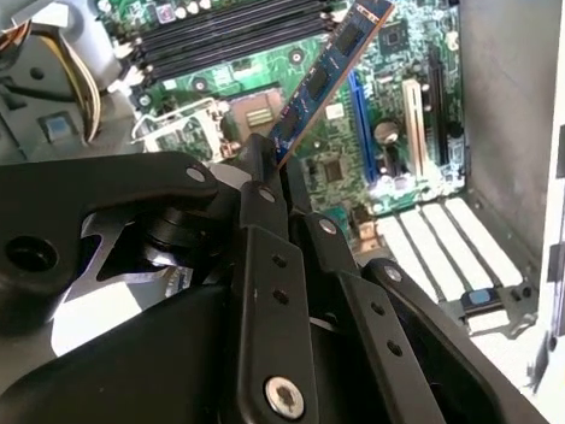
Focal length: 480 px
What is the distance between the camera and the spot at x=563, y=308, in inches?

About 11.7 inches.

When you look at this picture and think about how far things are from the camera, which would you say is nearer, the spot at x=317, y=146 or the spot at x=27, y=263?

The spot at x=27, y=263.

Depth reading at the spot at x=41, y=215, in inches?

About 2.9 inches.

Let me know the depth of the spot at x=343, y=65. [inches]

About 5.3 inches.

